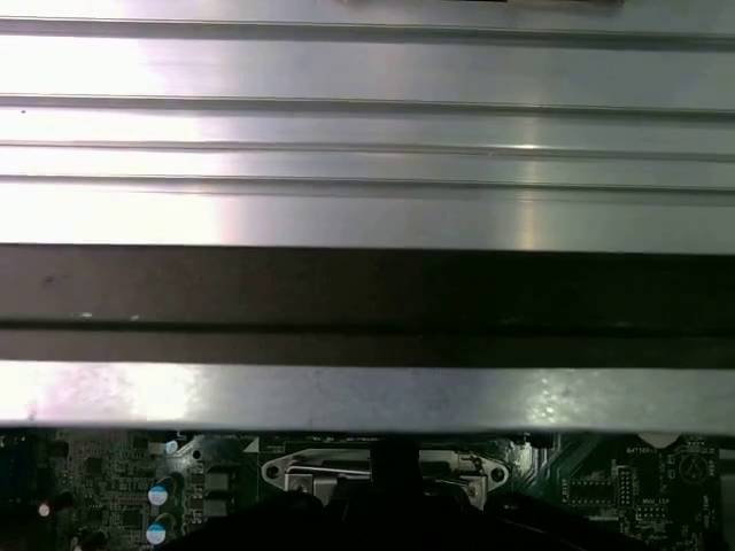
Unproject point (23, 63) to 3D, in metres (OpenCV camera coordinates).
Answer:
(-0.166, -0.106, 0.218)

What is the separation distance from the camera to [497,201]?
228mm

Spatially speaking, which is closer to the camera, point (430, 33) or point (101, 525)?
point (101, 525)

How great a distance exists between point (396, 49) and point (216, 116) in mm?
95

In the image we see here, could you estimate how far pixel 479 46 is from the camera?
22.7 centimetres

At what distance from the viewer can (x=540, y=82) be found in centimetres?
22.5

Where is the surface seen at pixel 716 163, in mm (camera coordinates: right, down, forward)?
(177, -60, 227)

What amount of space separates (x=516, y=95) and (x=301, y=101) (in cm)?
10.6

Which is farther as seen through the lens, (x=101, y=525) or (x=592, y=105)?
(x=592, y=105)

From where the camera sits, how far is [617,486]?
0.631 ft

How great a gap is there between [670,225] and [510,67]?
113 millimetres

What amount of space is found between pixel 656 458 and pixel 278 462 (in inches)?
6.36

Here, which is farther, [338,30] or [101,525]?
[338,30]

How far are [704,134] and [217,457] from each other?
27.7cm

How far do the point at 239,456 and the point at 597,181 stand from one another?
8.35 inches

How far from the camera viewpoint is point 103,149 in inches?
8.65

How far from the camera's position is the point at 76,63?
0.716 ft

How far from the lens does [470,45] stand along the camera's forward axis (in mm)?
226

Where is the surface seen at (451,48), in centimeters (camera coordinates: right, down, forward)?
(4.3, -11.7, 22.6)

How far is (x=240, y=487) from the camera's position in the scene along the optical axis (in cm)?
19.0

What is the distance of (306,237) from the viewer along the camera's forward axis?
226 millimetres
